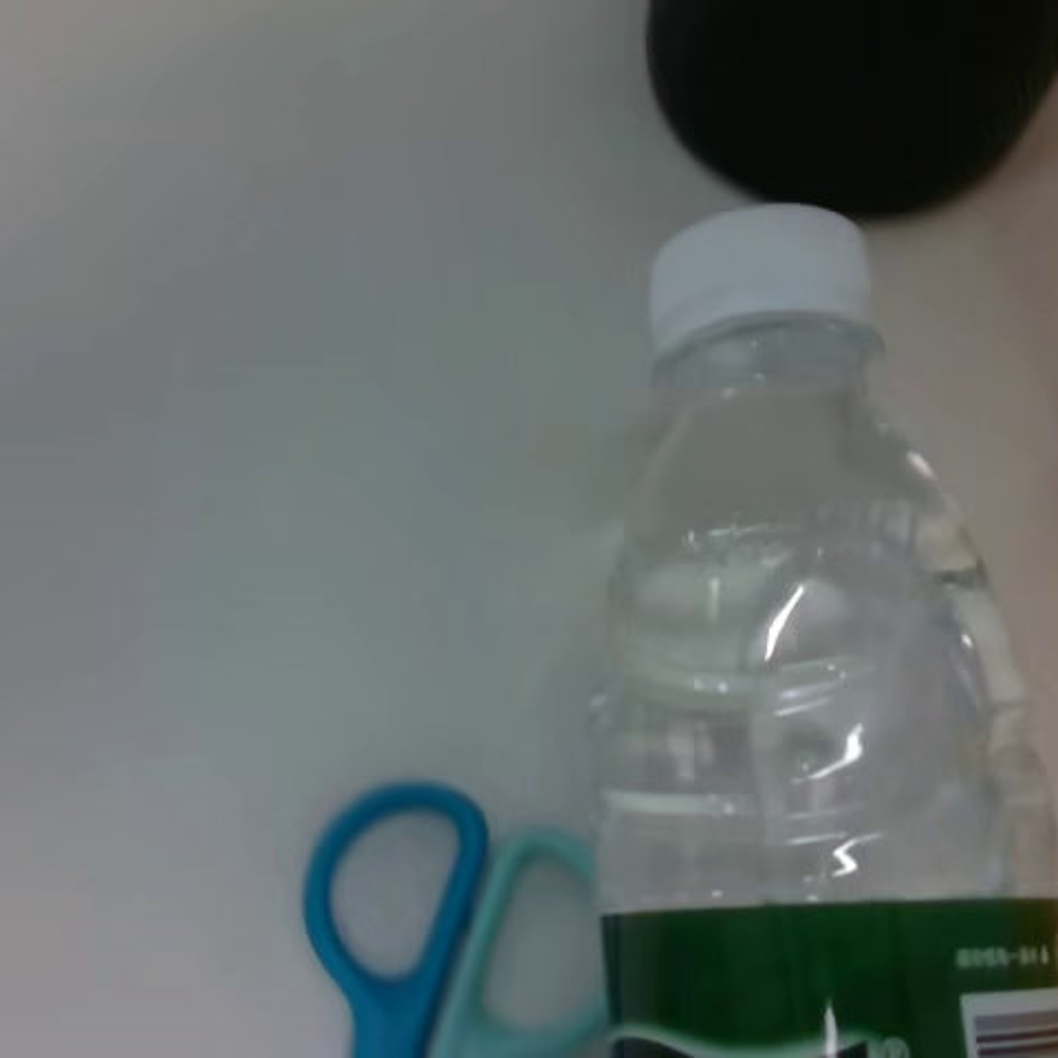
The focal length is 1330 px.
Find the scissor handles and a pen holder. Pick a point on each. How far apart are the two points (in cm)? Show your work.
Scissor handles: at (419, 904), depth ≈ 21.8 cm
Pen holder: at (858, 91), depth ≈ 22.8 cm
Difference across the image ≈ 15.4 cm
Depth difference = 22.8 − 21.8 = 1.0 cm
Distance = √(difference across the image² + depth difference²) = √(15.4² + 1.0²) = 15.4 cm
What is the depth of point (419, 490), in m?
0.243
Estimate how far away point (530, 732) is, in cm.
22.9
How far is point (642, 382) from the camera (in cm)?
25.2
